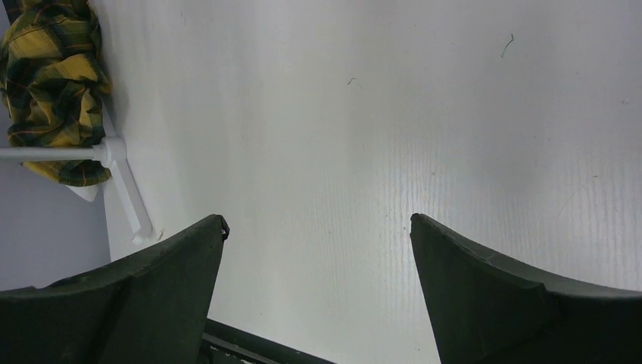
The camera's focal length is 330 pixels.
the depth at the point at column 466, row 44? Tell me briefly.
I'd estimate 263 millimetres.
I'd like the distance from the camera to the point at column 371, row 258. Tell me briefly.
Depth: 330 millimetres.
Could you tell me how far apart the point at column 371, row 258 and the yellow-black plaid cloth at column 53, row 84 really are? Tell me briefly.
It's about 577 millimetres.
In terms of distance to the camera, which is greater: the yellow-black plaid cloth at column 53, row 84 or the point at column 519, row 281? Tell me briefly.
The more distant is the yellow-black plaid cloth at column 53, row 84.
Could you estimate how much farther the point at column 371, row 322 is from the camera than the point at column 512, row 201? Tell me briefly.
83 millimetres behind.
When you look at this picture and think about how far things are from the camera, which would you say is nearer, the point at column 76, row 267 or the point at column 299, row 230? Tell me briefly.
The point at column 299, row 230 is closer.
